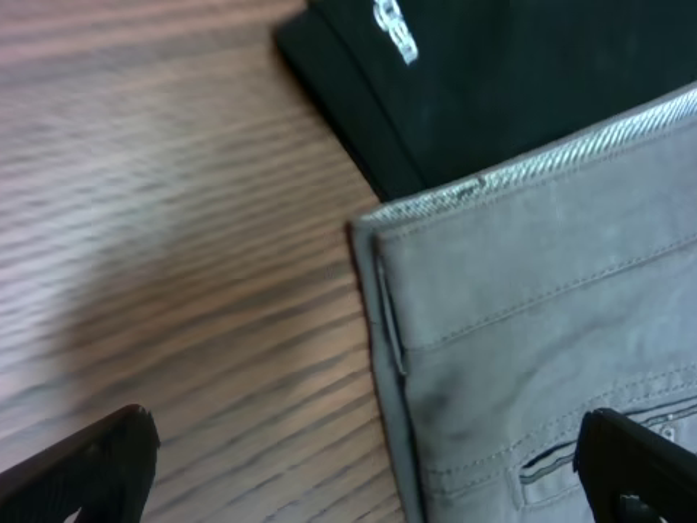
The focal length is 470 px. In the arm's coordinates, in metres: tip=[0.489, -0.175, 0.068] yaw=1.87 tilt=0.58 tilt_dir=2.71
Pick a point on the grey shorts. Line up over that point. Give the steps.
Grey shorts: at (604, 276)
Spot straight below the gripper: (282, 359)
Gap right in the image ~ 0.097 m
Gap up in the image ~ 0.030 m
Image right, in the arm's axes = (cos(yaw), sin(yaw)) = (cos(1.87), sin(1.87)) = (-0.295, 0.956)
Image up, in the arm's axes = (-sin(yaw), cos(yaw)) = (-0.956, -0.295)
Move = gap right * image right + gap up * image up = 0.097 * (-0.295, 0.956) + 0.030 * (-0.956, -0.295) = (-0.057, 0.084) m
New position = tip + move = (0.489, -0.175) + (-0.057, 0.084) = (0.432, -0.091) m
Length of the move = sqrt((-0.057)**2 + 0.084**2) = 0.102 m
Lined up to begin with (within 0.02 m)? 0.102 >= 0.02, so no
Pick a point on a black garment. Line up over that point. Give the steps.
Black garment: at (530, 67)
Spot straight below the gripper: (282, 359)
Gap right in the image ~ 0.078 m
Gap up in the image ~ 0.100 m
Image right, in the arm's axes = (cos(yaw), sin(yaw)) = (cos(1.87), sin(1.87)) = (-0.295, 0.956)
Image up, in the arm's axes = (-sin(yaw), cos(yaw)) = (-0.956, -0.295)
Move = gap right * image right + gap up * image up = 0.078 * (-0.295, 0.956) + 0.100 * (-0.956, -0.295) = (-0.119, 0.045) m
New position = tip + move = (0.489, -0.175) + (-0.119, 0.045) = (0.370, -0.130) m
Length of the move = sqrt((-0.119)**2 + 0.045**2) = 0.127 m
Lined up to begin with (within 0.02 m)? 0.127 >= 0.02, so no
